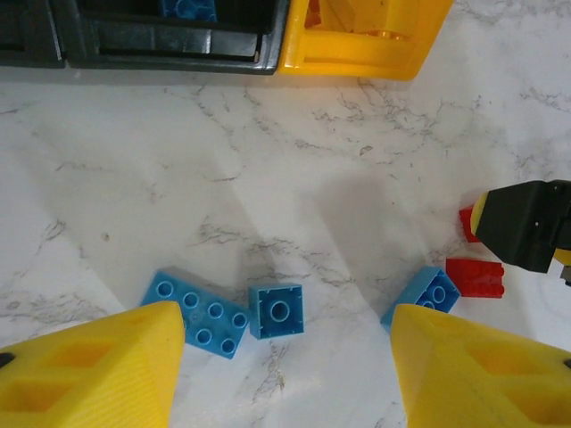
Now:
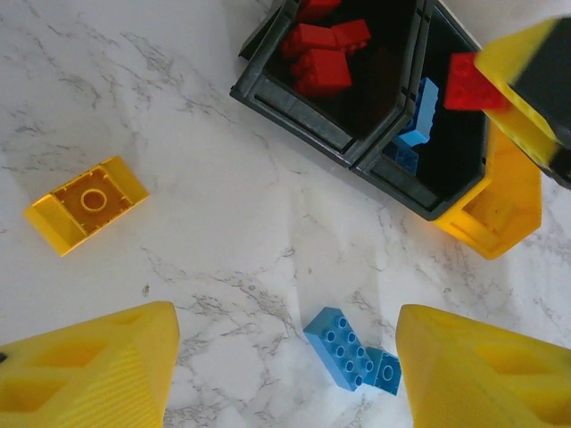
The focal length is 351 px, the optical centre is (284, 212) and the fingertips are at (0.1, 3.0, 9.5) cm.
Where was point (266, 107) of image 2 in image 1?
out of view
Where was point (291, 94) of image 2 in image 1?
out of view
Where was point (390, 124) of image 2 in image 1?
out of view
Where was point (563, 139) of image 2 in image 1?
out of view
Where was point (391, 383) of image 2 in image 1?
[289, 322]
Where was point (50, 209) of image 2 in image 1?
out of view
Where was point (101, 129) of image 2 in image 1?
out of view
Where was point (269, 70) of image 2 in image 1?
out of view
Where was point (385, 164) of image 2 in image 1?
[116, 27]
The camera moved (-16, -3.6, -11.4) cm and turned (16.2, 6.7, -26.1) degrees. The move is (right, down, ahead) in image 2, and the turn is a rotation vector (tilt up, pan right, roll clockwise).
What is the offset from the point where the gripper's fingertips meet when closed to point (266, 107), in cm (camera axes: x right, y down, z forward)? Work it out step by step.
Same point in image 1: out of view, so can't triangulate
Depth by eye ~ 26.2 cm
Right of the camera = (x - centre x) * depth / focal length = (266 - 284) * 26.2 / 351 = -1.3 cm
Down from the camera = (y - centre y) * depth / focal length = (107 - 212) * 26.2 / 351 = -7.8 cm
From the fingertips = (right, down, depth) - fingertips = (-1.3, -7.8, 26.2) - (0.1, 3.0, 9.5) = (-1.4, -10.8, 16.7) cm
Between the fingers? no
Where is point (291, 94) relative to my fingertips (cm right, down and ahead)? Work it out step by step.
Same point in image 1: out of view, so can't triangulate
Depth by eye ~ 26.2 cm
Right of the camera = (x - centre x) * depth / focal length = (291 - 284) * 26.2 / 351 = 0.5 cm
Down from the camera = (y - centre y) * depth / focal length = (94 - 212) * 26.2 / 351 = -8.8 cm
From the fingertips = (right, down, depth) - fingertips = (0.5, -8.8, 26.2) - (0.1, 3.0, 9.5) = (0.4, -11.8, 16.7) cm
Between the fingers? no
